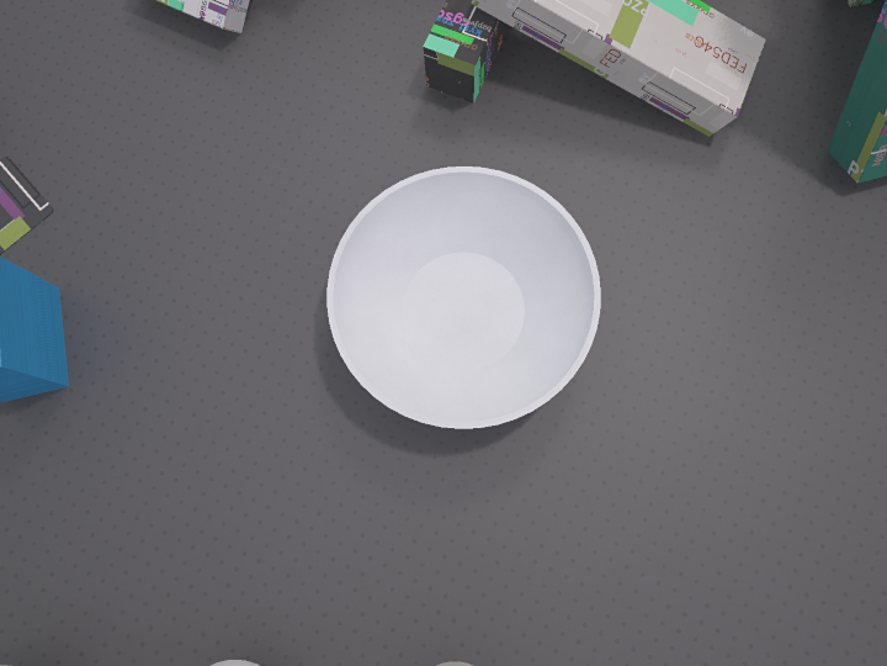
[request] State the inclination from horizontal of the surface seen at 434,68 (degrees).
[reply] 90
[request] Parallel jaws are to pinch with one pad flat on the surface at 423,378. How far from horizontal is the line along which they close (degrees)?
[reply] 51
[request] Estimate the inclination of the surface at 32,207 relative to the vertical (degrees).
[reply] 90
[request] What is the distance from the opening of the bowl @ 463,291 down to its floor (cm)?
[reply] 3.7
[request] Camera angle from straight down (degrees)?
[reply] 14
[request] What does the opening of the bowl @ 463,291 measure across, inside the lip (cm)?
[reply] 14.0
